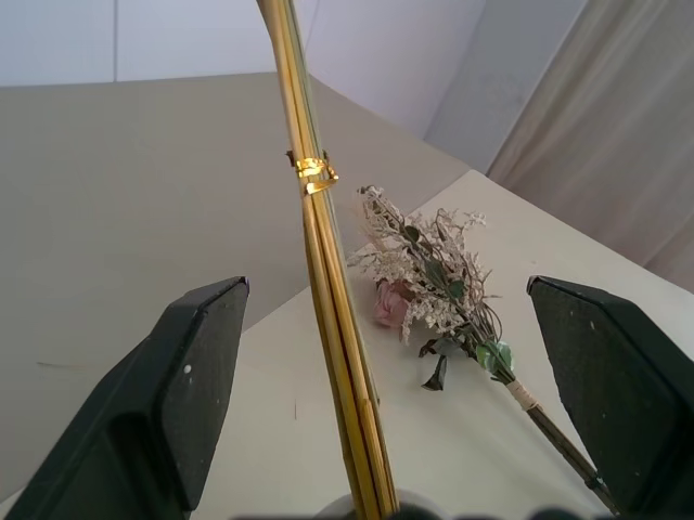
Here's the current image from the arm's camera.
(1) I'm trying to tell which is farther from the camera, the spot at (545, 417) or the stalks @ (326, 282).
Solution: spot at (545, 417)
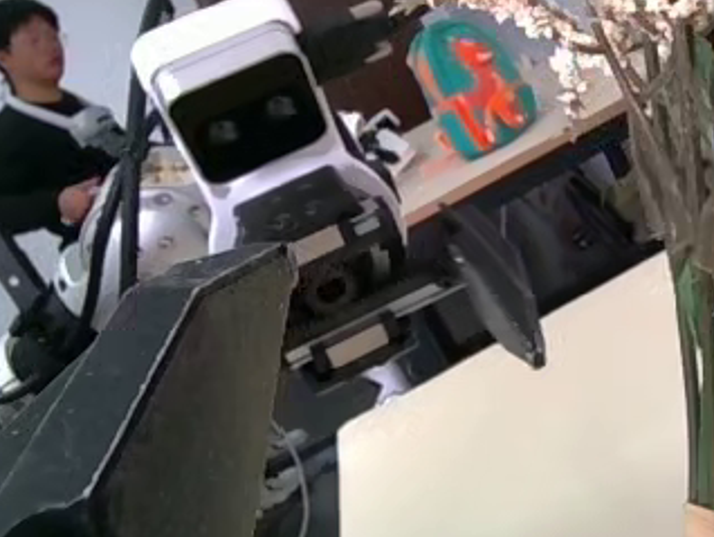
(2) I'm trying to tell which is farther from the camera, the spot at (418, 279) or the spot at (70, 371).
Solution: spot at (418, 279)
